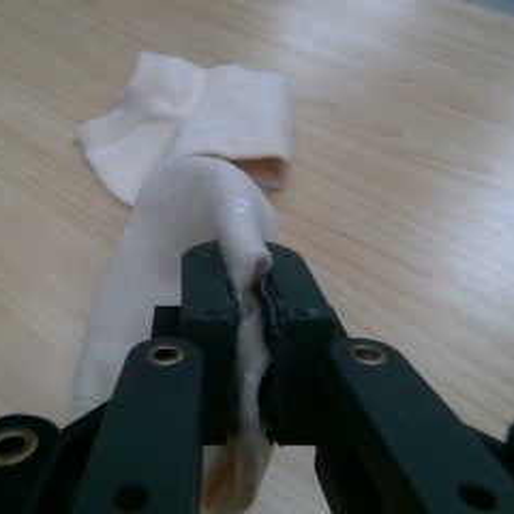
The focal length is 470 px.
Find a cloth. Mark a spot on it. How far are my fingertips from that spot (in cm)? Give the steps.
Where the fingertips would meet: at (237, 283), depth ≈ 11.2 cm
Cloth: at (193, 112), depth ≈ 22.4 cm
Forward = object depth - fingertip depth = 22.4 - 11.2 = 11.2 cm
Right of the fingertips ≈ -1.2 cm
Down from the fingertips ≈ -7.6 cm
Distance = √(forward² + right² + down²) = √(11.2² + (-1.2)² + (-7.6)²) = 13.6 cm
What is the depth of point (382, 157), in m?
0.243
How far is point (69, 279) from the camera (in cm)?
17.6
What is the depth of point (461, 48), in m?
0.344
